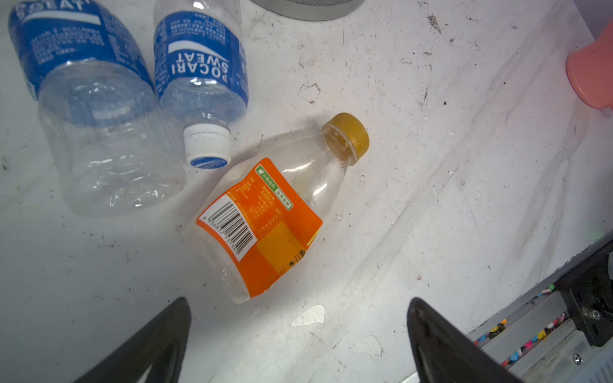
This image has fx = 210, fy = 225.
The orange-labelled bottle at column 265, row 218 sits 163 millimeters from the camera.
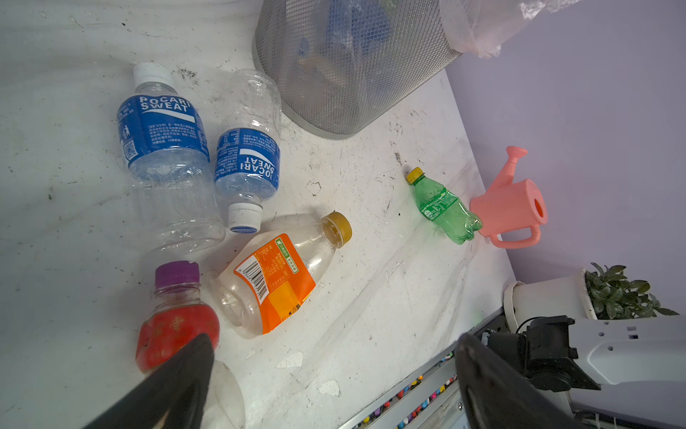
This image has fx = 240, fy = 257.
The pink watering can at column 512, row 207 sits 511 millimeters from the camera.
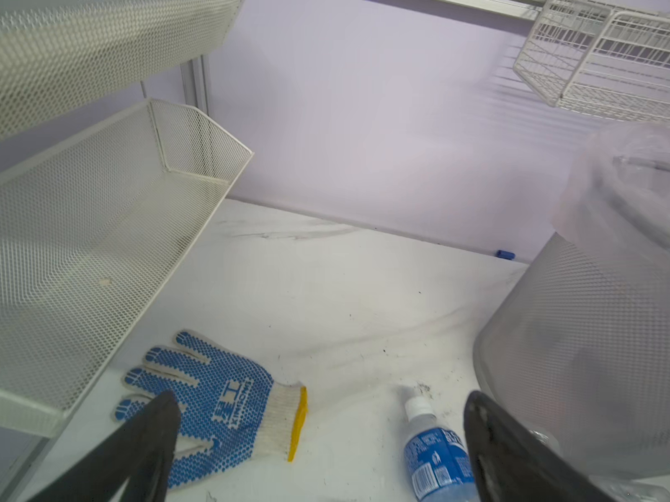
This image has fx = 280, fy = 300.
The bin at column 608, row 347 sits 269 millimeters from the camera.
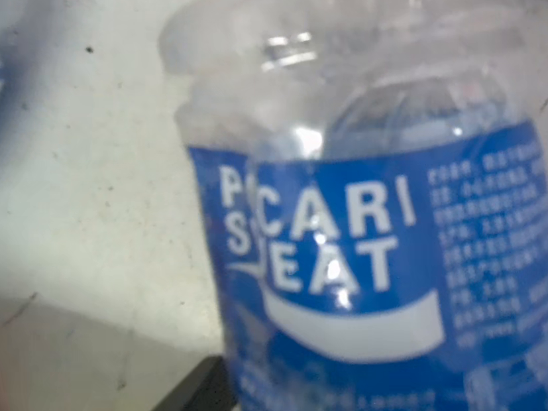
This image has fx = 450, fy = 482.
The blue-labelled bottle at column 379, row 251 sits 55 millimeters from the camera.
